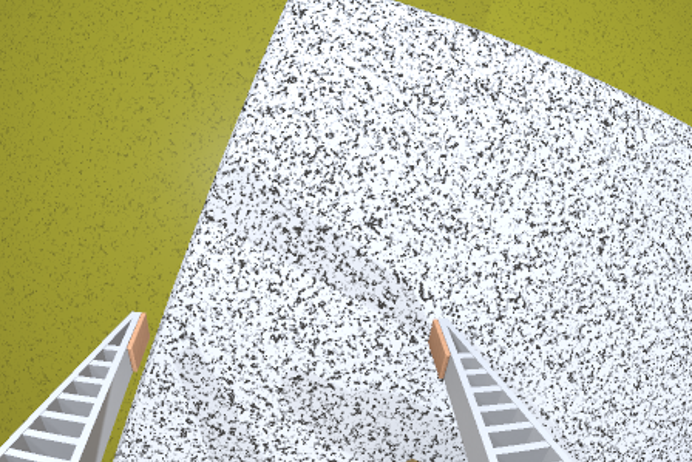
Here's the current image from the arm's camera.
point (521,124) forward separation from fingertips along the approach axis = 4cm
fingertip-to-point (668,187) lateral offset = right by 14cm
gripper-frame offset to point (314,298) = right by 1cm; up by 0cm; forward by 1cm
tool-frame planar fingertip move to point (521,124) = right by 8cm; up by 6cm
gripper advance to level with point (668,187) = 2cm
